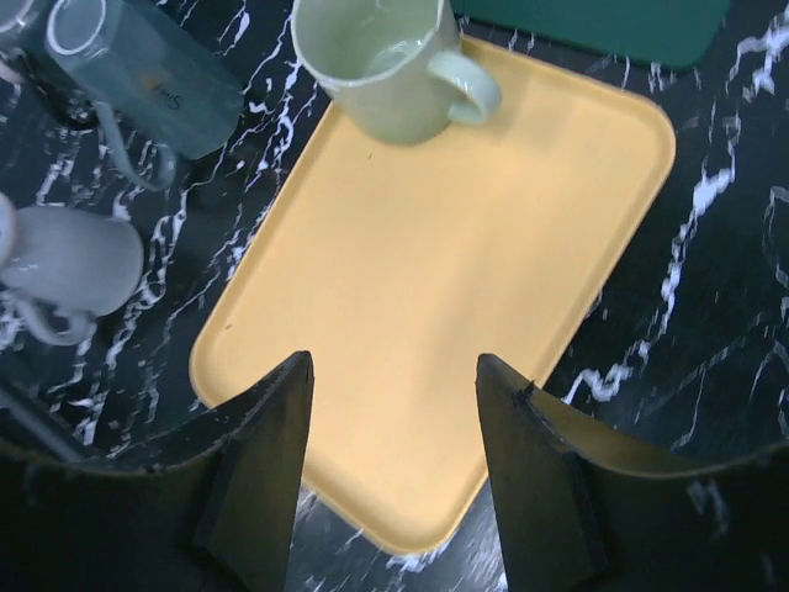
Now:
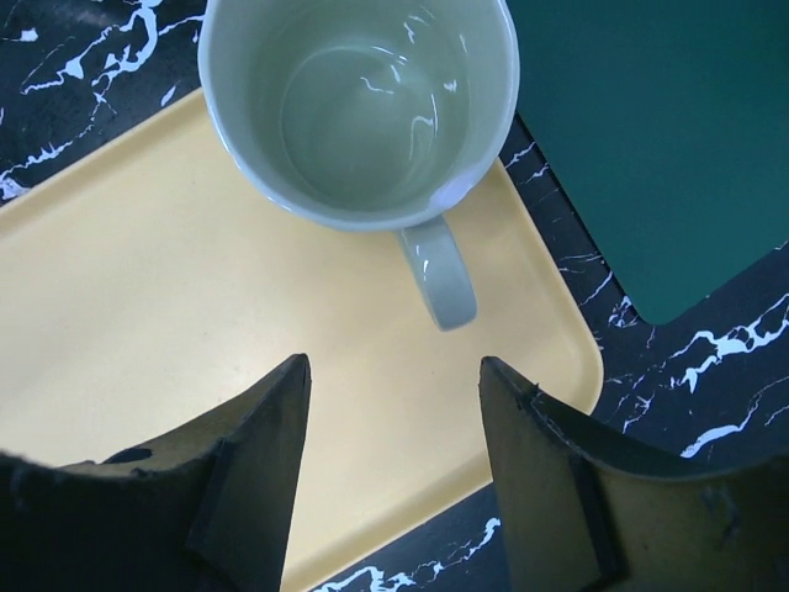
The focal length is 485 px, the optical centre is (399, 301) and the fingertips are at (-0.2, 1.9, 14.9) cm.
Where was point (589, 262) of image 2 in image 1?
[606, 67]
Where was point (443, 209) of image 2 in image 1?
[433, 31]
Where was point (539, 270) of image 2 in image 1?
[572, 89]
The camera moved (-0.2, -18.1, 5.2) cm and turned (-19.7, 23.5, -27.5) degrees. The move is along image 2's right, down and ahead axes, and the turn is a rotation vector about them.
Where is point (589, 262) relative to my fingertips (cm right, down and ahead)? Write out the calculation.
Same point in image 1: (606, 67)
Lens distortion: small
Corrected for the turn = (606, 67) rotated by (19.7, -23.5, 27.5) degrees = (549, -32)
Parallax in y = -32 - 262 = -294 px
Pixels from centre = -32 - 301 = -333 px
Depth = (focal length * move down - pixels from centre * move ahead) / parallax = (485 * (-18.1) - (-333) * 5.2) / (-294) = (-8778.5 - (-1731.6)) / (-294) = -7046.9 / (-294) = 24.0 cm
Right of the camera = (x - centre x) * depth / focal length = (589 - 399) * 24.0 / 485 = 9.4 cm
Down from the camera = (y - centre y) * depth / focal length = (262 - 301) * 24.0 / 485 = -1.9 cm
From the fingertips = (right, down, depth) - fingertips = (9.4, -1.9, 24.0) - (-0.2, 1.9, 14.9) = (9.6, -3.8, 9.1) cm
If I closed now, would that point be between the fingertips? no
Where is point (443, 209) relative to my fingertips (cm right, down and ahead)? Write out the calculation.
Same point in image 1: (433, 31)
Lens distortion: small
Corrected for the turn = (433, 31) rotated by (19.7, -23.5, 27.5) degrees = (426, -231)
Parallax in y = -231 - 209 = -440 px
Pixels from centre = -231 - 301 = -532 px
Depth = (focal length * move down - pixels from centre * move ahead) / parallax = (485 * (-18.1) - (-532) * 5.2) / (-440) = (-8778.5 - (-2766.4)) / (-440) = -6012.1 / (-440) = 13.7 cm
Right of the camera = (x - centre x) * depth / focal length = (443 - 399) * 13.7 / 485 = 1.2 cm
Down from the camera = (y - centre y) * depth / focal length = (209 - 301) * 13.7 / 485 = -2.6 cm
From the fingertips = (right, down, depth) - fingertips = (1.2, -2.6, 13.7) - (-0.2, 1.9, 14.9) = (1.4, -4.5, -1.2) cm
If I closed now, would that point be between the fingertips? no
